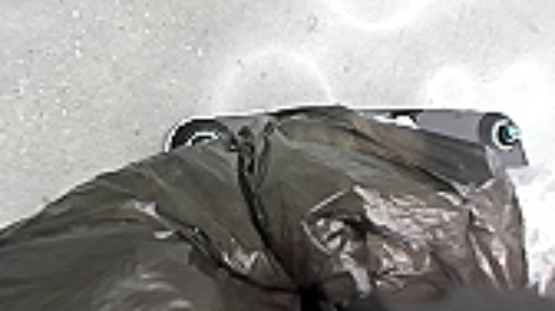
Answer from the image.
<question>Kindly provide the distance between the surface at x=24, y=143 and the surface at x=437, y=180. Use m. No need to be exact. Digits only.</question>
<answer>0.80</answer>
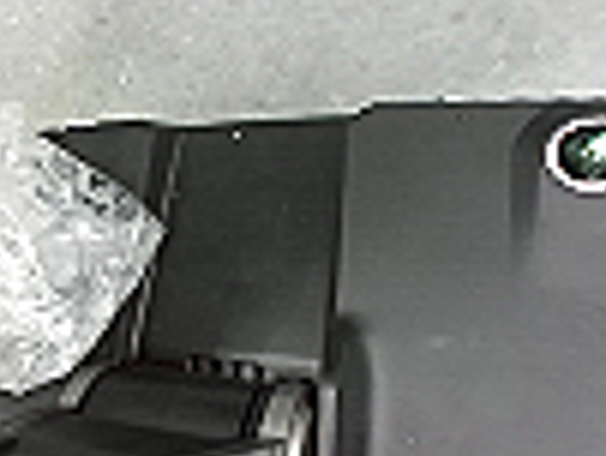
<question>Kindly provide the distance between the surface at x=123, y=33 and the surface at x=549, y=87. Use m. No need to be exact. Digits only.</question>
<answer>0.62</answer>
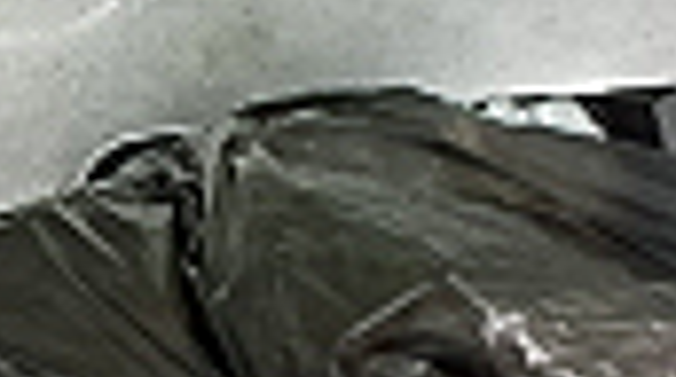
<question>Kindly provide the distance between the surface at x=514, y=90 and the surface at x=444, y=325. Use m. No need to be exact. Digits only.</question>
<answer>0.75</answer>
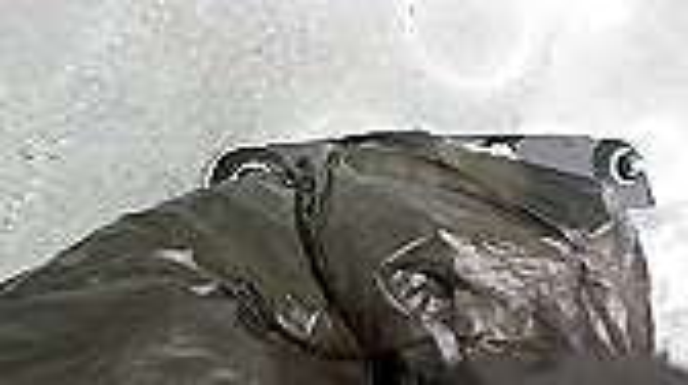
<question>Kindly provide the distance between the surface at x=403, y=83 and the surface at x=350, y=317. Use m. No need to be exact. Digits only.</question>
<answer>0.90</answer>
